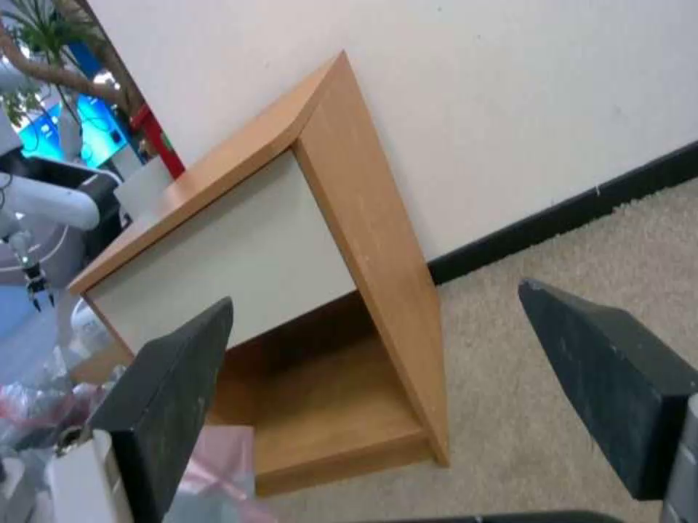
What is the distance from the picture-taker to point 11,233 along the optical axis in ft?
4.65

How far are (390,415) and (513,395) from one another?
0.20 metres

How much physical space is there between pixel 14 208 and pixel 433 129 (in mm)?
1712

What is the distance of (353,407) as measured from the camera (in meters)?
0.63

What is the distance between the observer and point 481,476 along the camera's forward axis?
0.52 meters

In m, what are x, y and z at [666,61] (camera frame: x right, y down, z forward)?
(0.520, -0.251, 0.587)

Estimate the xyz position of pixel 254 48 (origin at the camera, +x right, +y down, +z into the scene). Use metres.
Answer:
(-0.183, -0.299, 0.654)

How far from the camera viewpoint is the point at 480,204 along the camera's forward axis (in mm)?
739

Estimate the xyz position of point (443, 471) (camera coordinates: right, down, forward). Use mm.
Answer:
(141, 243, 548)

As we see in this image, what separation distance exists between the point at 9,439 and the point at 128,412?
906mm

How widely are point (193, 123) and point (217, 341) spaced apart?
0.72 m

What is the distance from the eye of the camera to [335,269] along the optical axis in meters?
0.42

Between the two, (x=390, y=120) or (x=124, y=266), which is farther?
(x=390, y=120)

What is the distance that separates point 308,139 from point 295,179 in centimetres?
3.5

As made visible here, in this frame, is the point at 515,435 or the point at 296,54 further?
the point at 296,54

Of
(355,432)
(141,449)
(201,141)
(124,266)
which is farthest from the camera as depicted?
(201,141)

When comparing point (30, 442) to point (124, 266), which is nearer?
point (124, 266)

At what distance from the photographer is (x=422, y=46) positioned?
621 mm

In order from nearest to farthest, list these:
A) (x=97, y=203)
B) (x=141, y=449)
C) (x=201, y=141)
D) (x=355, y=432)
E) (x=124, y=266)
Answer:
(x=141, y=449)
(x=124, y=266)
(x=355, y=432)
(x=201, y=141)
(x=97, y=203)

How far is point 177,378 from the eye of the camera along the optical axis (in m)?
0.09

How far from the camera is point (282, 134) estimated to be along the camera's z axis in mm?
345

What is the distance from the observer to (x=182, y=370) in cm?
9.0

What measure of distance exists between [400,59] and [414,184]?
7.35 inches
